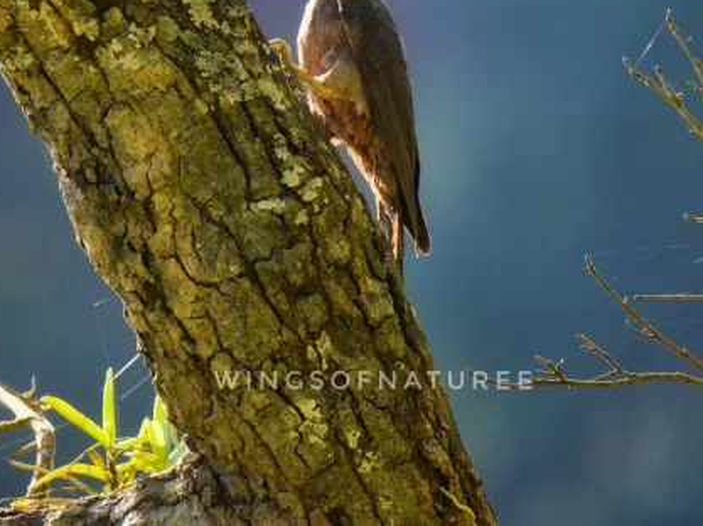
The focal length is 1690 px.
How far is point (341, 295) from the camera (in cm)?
123.4
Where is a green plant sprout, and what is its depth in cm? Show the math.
Position in the image: (107, 452)
Opposite edges: (12, 501), (174, 427)
Size in the image = √((174 − 12)² + (501 − 427)²) = 178 px
Physical size ≈ 15.8 cm
Distance = focal length × physical size / size in the image = 1690 × 15.8 / 178 = 150.0 cm
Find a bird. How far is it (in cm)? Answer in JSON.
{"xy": [354, 59], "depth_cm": 179.5}
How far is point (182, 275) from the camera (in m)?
1.217
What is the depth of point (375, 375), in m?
1.239
